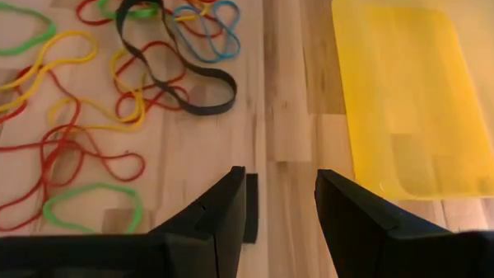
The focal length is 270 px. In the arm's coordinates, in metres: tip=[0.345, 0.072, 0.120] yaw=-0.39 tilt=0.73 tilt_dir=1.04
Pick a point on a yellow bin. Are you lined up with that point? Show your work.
Yellow bin: pixel (426, 31)
Spot straight below the gripper: (252, 204)
Error right in the picture ~ 0.217 m
Error up in the picture ~ 0.211 m
Picture right, in the arm's axes = (cos(yaw), sin(yaw)) = (cos(-0.39), sin(-0.39)) = (0.925, -0.380)
Picture up, in the arm's axes = (-sin(yaw), cos(yaw)) = (0.380, 0.925)
Move = error right * picture right + error up * picture up = 0.217 * (0.925, -0.380) + 0.211 * (0.380, 0.925) = (0.281, 0.113) m
New position = tip + move = (0.345, 0.072) + (0.281, 0.113) = (0.626, 0.185) m
Distance to move = sqrt(0.281**2 + 0.113**2) = 0.303 m
Lined up (within 0.02 m)? 0.303 >= 0.02, so no
